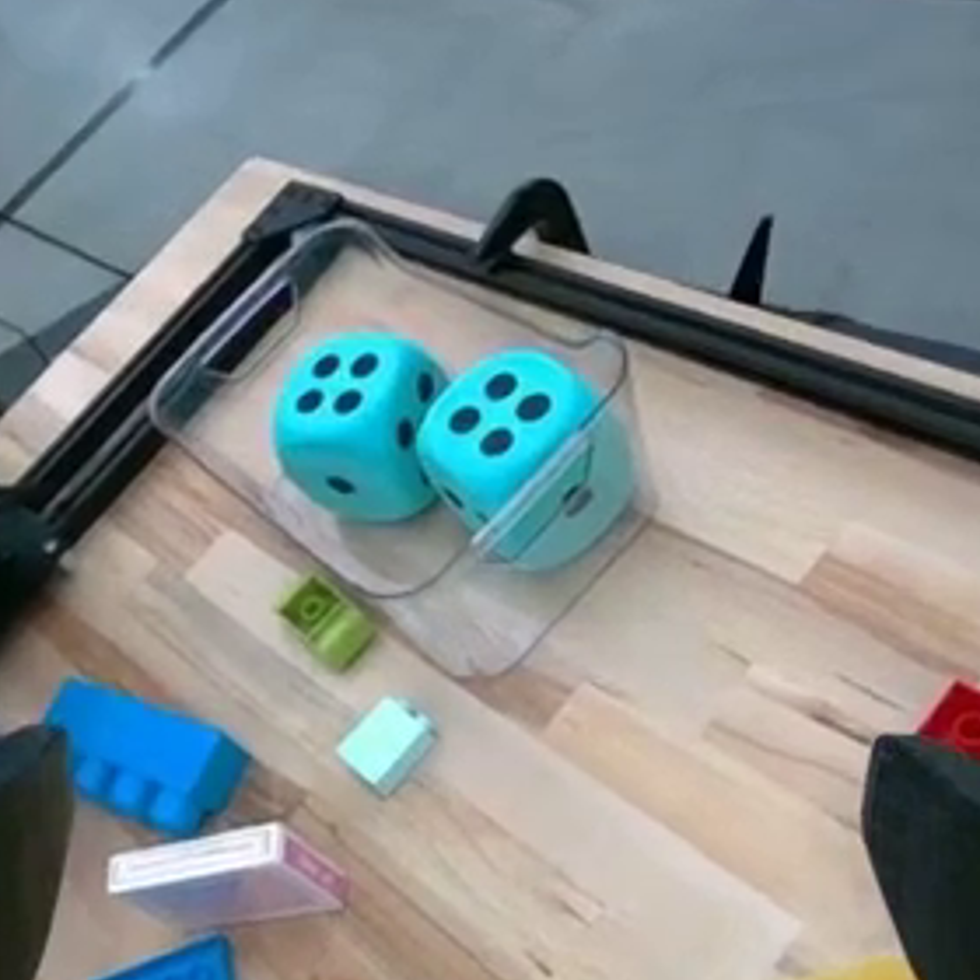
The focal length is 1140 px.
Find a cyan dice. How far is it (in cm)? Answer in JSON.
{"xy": [362, 386], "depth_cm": 61.5}
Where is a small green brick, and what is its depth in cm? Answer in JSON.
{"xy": [316, 610], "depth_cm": 63.7}
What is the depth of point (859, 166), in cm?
185.1
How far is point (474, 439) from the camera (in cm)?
56.3
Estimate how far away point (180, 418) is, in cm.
80.5
